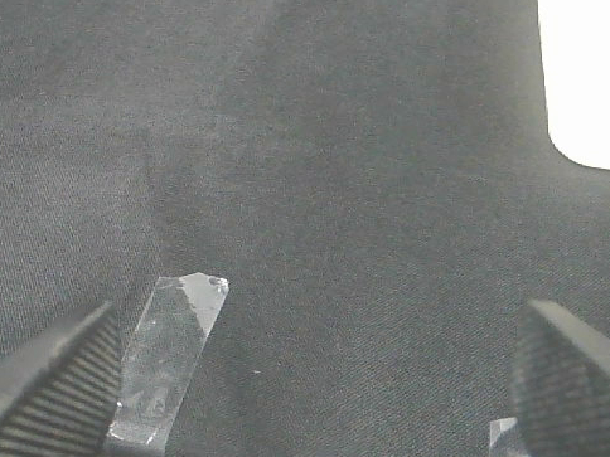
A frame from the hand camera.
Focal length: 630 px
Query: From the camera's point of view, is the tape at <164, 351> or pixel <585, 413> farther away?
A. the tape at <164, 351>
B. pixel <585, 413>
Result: A. the tape at <164, 351>
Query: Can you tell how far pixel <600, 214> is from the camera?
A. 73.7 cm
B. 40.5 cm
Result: B. 40.5 cm
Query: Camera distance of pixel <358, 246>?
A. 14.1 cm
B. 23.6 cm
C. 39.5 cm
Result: C. 39.5 cm
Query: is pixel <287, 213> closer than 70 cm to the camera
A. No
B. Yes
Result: B. Yes
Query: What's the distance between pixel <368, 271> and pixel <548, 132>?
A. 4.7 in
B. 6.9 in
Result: B. 6.9 in
